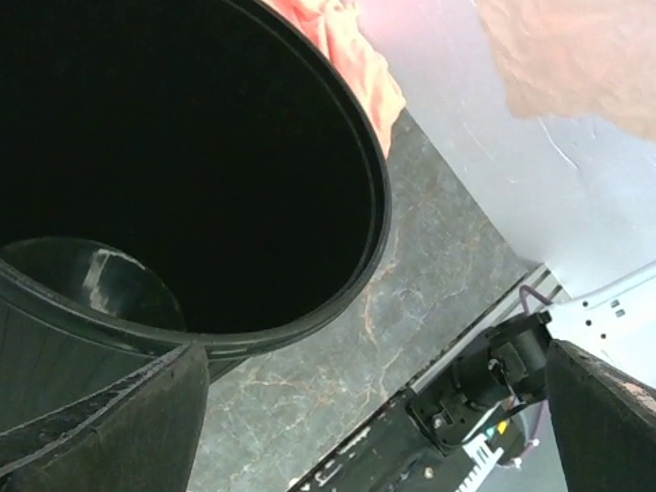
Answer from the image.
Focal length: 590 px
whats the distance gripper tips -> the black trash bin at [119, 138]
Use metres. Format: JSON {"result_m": 0.341}
